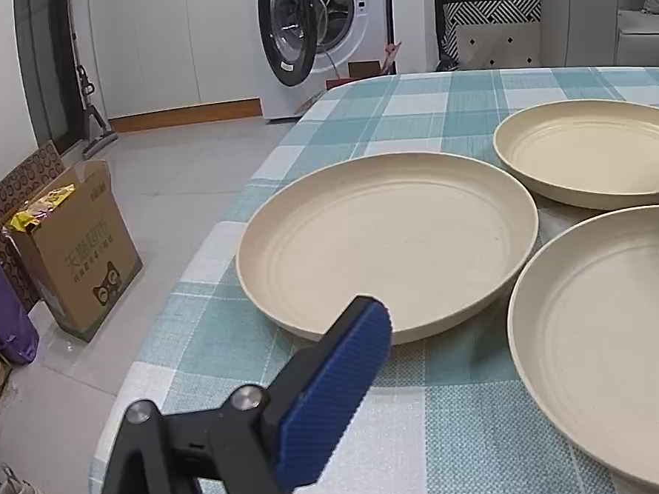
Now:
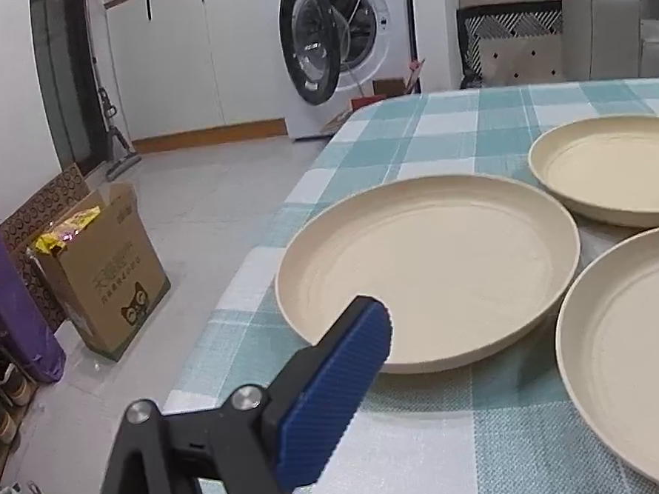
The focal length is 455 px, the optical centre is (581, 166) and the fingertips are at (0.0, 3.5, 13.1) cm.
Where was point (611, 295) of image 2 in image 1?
[568, 276]
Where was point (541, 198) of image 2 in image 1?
[504, 178]
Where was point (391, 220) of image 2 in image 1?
[353, 196]
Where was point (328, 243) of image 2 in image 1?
[290, 217]
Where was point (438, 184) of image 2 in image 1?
[402, 161]
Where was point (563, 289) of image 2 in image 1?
[518, 267]
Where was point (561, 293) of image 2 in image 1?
[515, 272]
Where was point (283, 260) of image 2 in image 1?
[245, 233]
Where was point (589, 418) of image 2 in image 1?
[540, 398]
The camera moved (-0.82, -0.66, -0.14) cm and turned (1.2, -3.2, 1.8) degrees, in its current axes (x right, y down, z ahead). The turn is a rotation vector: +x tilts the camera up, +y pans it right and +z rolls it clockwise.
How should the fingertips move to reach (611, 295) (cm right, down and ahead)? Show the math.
In image 1: (568, 276)
Lens distortion: too large to triangulate
Depth by eye ≈ 25.2 cm
Right of the camera ≈ 1.8 cm
Down from the camera ≈ 7.4 cm
From the fingertips = (right, down, depth) − fingertips = (1.8, 7.4, 25.2) − (0.0, 3.5, 13.1) = (1.8, 3.9, 12.1) cm
Would the fingertips close on that exact spot? no
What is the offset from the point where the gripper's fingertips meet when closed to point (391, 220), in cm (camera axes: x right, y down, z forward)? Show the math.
In image 1: (353, 196)
Lens distortion: too large to triangulate
Depth by eye ≈ 32.7 cm
Right of the camera ≈ -14.6 cm
Down from the camera ≈ 4.1 cm
From the fingertips = (right, down, depth) − fingertips = (-14.6, 4.1, 32.7) − (0.0, 3.5, 13.1) = (-14.6, 0.6, 19.6) cm
Would the fingertips close on that exact spot? no
